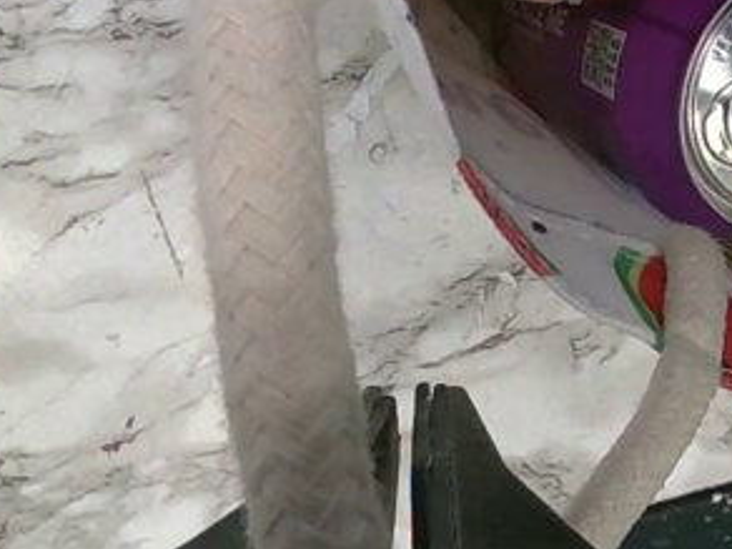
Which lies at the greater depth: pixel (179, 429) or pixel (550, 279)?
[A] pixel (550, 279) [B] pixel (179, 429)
B
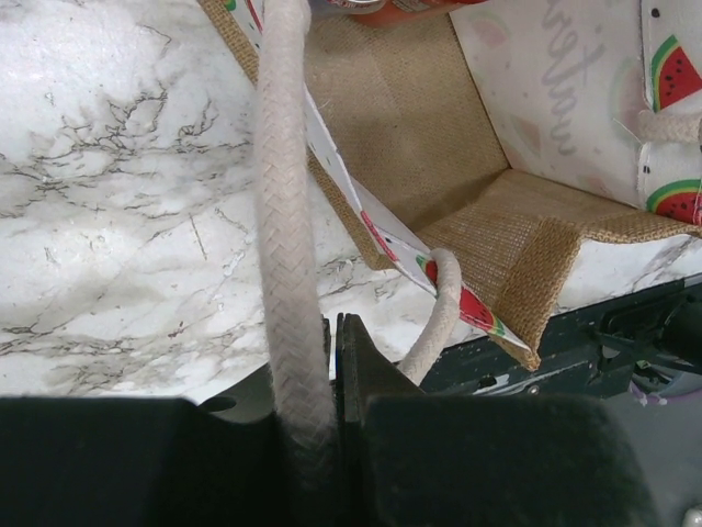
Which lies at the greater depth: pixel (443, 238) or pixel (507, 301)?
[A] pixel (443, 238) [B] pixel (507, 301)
A
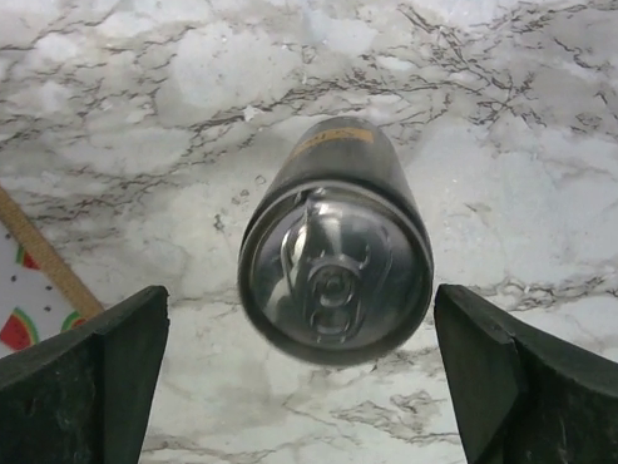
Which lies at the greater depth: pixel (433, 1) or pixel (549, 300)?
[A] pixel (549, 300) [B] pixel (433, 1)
A
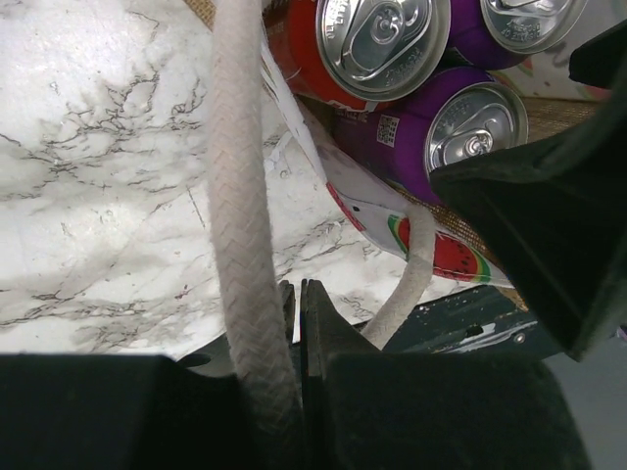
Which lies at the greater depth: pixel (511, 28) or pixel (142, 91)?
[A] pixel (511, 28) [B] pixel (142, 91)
B
